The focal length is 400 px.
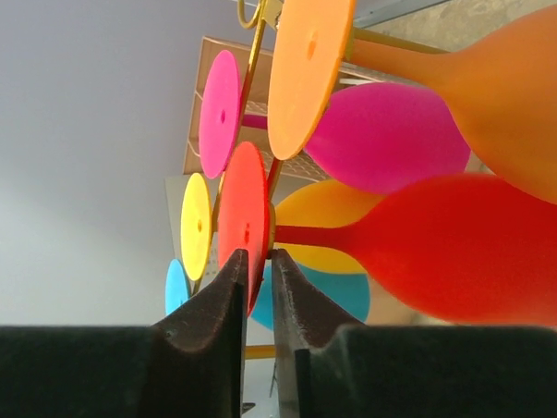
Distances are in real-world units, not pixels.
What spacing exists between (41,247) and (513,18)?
2.539ft

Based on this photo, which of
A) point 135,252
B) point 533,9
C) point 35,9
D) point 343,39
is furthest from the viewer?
point 135,252

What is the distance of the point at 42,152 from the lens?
663mm

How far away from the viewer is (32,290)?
0.706 metres

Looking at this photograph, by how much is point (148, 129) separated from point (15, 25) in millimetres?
253

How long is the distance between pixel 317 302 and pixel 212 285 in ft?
0.094

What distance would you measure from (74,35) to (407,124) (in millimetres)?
605

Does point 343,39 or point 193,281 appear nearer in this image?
point 343,39

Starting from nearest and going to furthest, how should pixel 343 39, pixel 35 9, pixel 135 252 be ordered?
pixel 343 39
pixel 35 9
pixel 135 252

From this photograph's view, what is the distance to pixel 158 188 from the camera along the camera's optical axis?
0.738 meters

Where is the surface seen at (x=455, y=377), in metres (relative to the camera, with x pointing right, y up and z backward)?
(0.014, -0.013, -0.032)

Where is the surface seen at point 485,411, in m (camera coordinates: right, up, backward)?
(0.016, -0.015, -0.030)

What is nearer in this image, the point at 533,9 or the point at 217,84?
the point at 217,84

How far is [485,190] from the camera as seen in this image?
162 millimetres

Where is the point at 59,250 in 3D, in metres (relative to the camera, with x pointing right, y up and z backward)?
(-0.396, -0.074, -0.706)

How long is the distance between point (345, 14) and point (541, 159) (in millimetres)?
81

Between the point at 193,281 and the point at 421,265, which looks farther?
the point at 193,281

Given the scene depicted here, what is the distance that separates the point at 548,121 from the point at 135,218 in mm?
706

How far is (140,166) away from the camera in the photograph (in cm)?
72.0

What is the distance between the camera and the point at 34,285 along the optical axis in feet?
2.313

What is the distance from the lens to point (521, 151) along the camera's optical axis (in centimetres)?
13.4

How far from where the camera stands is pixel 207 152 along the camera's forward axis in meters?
0.276

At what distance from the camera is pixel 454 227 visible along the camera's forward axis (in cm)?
15.9
